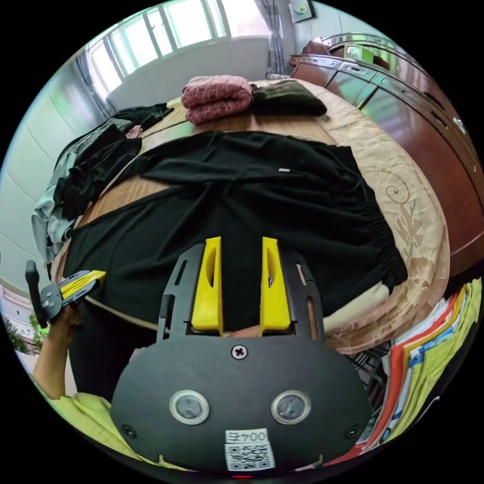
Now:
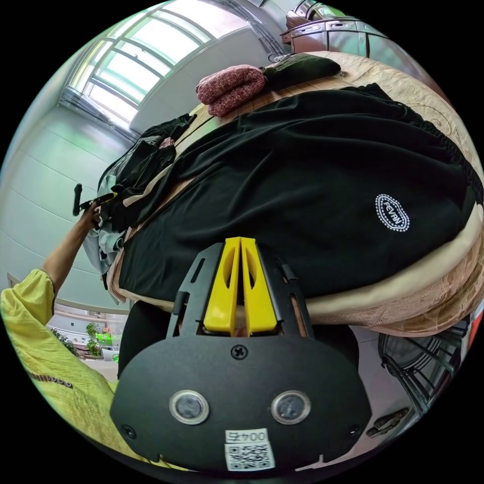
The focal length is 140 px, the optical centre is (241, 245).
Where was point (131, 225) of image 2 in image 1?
[81, 214]
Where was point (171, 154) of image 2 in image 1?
[136, 148]
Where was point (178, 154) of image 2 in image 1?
[142, 150]
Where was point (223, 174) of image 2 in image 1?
[182, 198]
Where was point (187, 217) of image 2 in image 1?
[142, 231]
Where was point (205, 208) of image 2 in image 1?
[160, 228]
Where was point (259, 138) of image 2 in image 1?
[221, 176]
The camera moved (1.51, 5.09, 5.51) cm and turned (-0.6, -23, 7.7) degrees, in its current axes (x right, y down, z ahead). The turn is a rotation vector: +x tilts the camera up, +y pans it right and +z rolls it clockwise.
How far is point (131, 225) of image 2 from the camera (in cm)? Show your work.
Same point in image 1: (81, 214)
Lens distortion: too large to triangulate
Estimated depth ≈ 66.0 cm
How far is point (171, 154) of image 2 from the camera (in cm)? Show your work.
Same point in image 1: (136, 148)
Lens distortion: too large to triangulate
Estimated depth ≈ 59.3 cm
